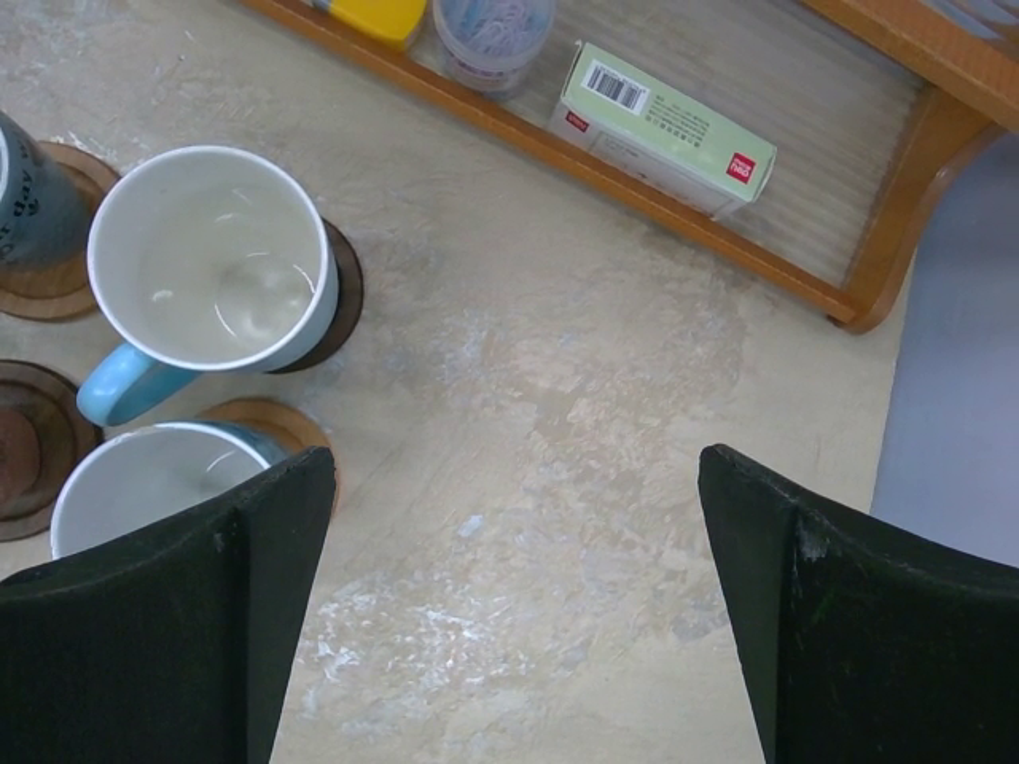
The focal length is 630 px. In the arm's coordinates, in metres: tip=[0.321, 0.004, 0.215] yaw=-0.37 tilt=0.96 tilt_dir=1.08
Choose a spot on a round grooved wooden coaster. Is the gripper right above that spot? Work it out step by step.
Round grooved wooden coaster: pixel (54, 293)
Spot straight below the gripper: (459, 437)
Offset right in the picture ≈ -0.203 m
Offset up in the picture ≈ 0.073 m
Picture right, in the arm's axes = (cos(yaw), sin(yaw)) = (cos(-0.37), sin(-0.37)) = (0.932, -0.362)
Picture up, in the arm's axes = (-sin(yaw), cos(yaw)) = (0.362, 0.932)
Move = offset right · picture right + offset up · picture up = -0.203 · (0.932, -0.362) + 0.073 · (0.362, 0.932) = (-0.163, 0.142) m
Target = tip + move = (0.321, 0.004) + (-0.163, 0.142) = (0.158, 0.146) m
Distance to move = √((-0.163)² + 0.142²) = 0.216 m
Lined up (within 0.02 m)? 0.216 ≥ 0.02, so no
